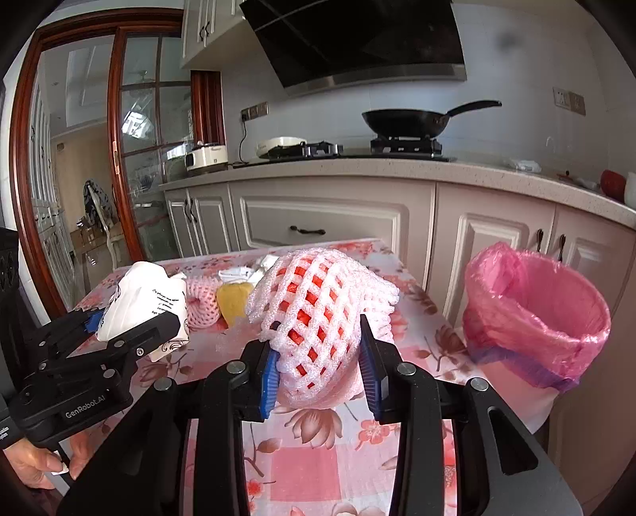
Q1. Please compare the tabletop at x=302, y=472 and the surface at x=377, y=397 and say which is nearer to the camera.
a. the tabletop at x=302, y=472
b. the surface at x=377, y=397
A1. b.

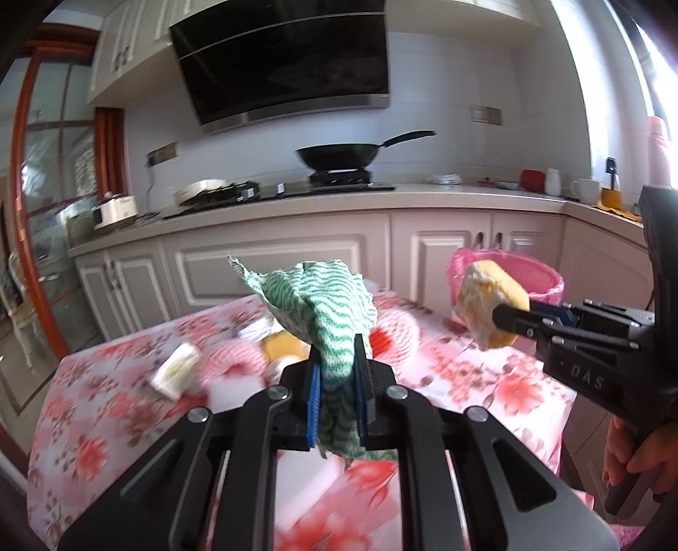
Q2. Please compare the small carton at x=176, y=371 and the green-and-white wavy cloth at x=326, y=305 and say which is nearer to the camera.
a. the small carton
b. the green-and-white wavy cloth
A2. b.

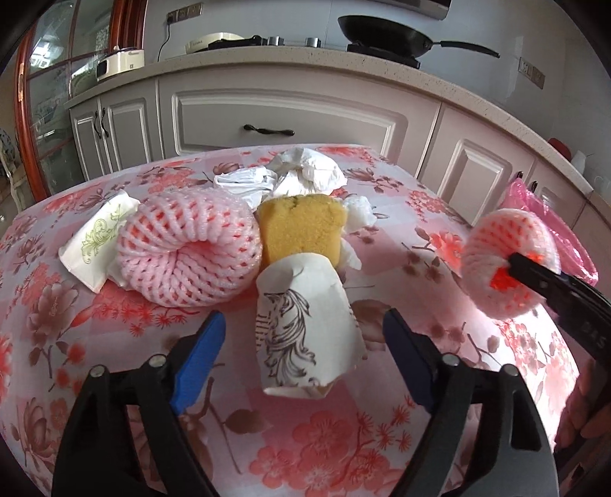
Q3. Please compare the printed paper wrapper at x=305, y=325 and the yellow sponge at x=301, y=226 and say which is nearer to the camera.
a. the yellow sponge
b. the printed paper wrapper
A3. b.

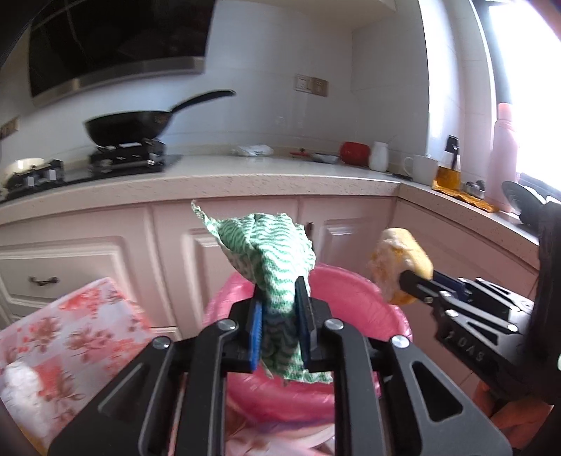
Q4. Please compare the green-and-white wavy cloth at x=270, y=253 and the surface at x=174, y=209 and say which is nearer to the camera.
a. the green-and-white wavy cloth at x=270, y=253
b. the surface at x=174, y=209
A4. a.

